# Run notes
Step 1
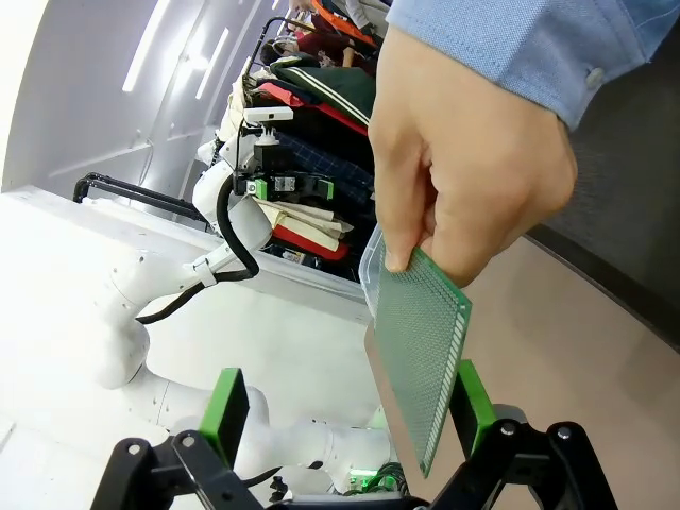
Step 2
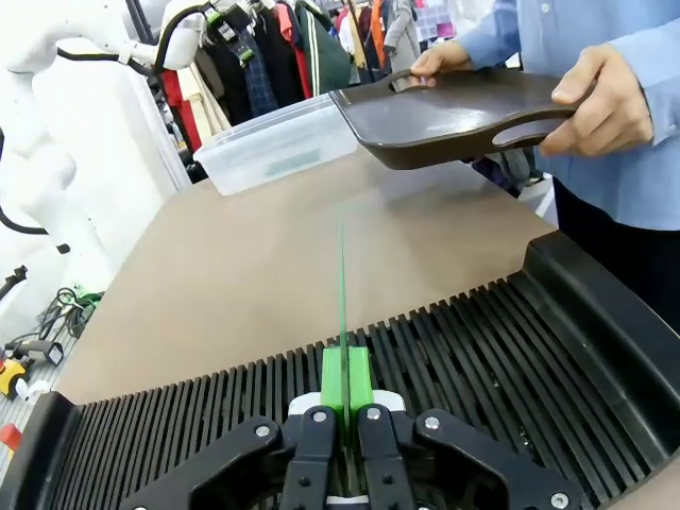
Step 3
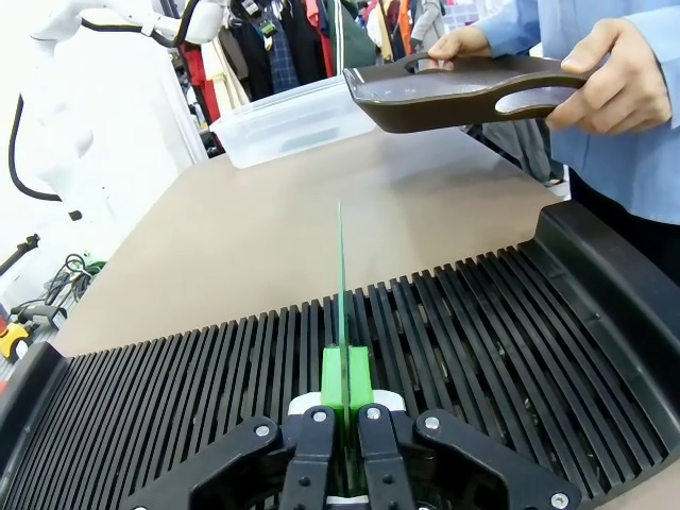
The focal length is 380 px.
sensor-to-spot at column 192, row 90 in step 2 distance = 5.3 ft.
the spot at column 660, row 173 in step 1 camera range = 0.9 ft.
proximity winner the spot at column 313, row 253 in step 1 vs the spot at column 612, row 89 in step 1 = The spot at column 612, row 89 in step 1.
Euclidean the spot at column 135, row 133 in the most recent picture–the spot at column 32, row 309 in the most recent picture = 4.2 ft.
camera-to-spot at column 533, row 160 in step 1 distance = 0.4 ft.
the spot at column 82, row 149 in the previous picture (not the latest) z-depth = 5.2 ft.
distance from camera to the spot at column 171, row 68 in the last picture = 6.1 ft.
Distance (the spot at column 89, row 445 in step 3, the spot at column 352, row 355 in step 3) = 0.6 ft.
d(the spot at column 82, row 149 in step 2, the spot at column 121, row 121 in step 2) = 0.9 ft.
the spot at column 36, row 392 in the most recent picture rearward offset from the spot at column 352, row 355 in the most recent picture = 0.3 ft.
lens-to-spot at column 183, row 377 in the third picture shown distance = 0.8 ft.
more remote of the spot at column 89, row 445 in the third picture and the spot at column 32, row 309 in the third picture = The spot at column 32, row 309 in the third picture.
